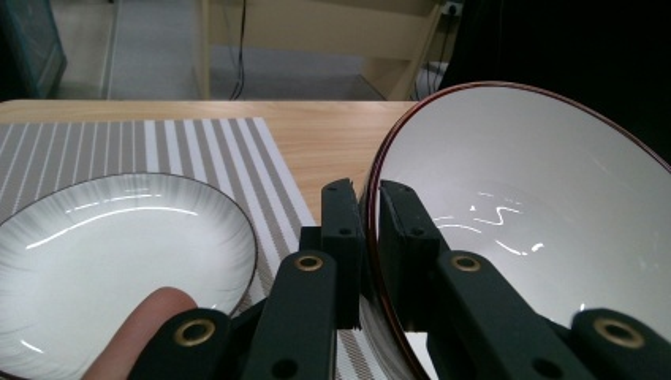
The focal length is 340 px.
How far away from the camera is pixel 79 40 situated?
1.986 metres

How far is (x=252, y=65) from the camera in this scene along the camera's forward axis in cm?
220.3

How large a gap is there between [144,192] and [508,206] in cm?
29.4

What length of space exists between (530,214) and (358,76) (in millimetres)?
2423

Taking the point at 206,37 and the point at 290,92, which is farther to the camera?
the point at 290,92

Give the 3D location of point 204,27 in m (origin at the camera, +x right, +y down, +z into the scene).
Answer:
(-0.551, -0.685, 1.439)

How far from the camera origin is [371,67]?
2376mm

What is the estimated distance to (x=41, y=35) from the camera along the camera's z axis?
1398 mm

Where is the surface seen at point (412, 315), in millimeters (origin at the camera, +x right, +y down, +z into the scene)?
(18, 29, 80)

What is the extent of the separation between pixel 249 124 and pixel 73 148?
20.0 cm

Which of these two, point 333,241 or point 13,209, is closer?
point 333,241

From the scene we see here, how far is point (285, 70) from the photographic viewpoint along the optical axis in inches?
89.01

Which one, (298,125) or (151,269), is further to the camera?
(298,125)

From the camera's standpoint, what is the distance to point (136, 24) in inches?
92.04

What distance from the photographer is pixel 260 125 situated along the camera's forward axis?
1.562 ft

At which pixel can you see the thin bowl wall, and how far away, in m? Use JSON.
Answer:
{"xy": [523, 230], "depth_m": 0.171}

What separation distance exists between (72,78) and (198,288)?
6.337 feet

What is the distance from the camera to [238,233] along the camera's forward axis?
0.970 ft

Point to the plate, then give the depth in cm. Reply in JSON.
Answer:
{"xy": [119, 254], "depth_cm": 27.4}
